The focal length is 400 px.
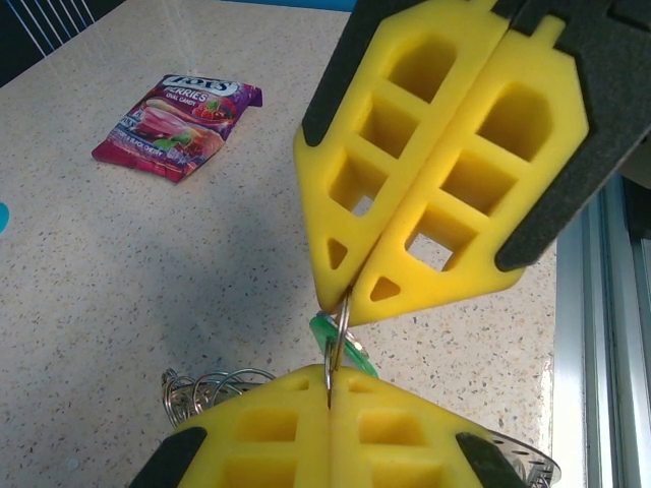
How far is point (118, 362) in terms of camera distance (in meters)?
0.289

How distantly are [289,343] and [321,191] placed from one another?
229 mm

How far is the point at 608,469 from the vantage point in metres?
0.232

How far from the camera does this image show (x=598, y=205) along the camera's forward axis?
354 millimetres

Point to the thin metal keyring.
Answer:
(342, 323)

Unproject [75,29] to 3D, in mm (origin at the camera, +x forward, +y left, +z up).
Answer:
(618, 394, 337)

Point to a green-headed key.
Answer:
(356, 358)

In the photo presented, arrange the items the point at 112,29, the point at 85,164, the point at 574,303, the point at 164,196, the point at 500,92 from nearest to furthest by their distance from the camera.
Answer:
the point at 500,92 < the point at 574,303 < the point at 164,196 < the point at 85,164 < the point at 112,29

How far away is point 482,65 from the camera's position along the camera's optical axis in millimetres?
64

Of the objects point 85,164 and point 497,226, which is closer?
point 497,226

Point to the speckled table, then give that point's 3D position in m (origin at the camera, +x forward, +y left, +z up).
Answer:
(122, 265), at (0.342, 0.176, -0.019)

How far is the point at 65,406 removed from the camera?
0.893ft

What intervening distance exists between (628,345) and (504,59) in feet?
0.963

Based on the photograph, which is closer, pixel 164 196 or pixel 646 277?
pixel 646 277

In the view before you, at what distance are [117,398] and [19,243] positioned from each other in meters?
0.198

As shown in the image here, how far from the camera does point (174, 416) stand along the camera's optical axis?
259mm

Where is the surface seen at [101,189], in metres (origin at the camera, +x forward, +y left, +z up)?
(0.402, 0.229, 0.055)

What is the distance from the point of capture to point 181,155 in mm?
403

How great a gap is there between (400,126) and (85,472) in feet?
0.954

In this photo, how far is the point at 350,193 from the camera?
0.088 meters
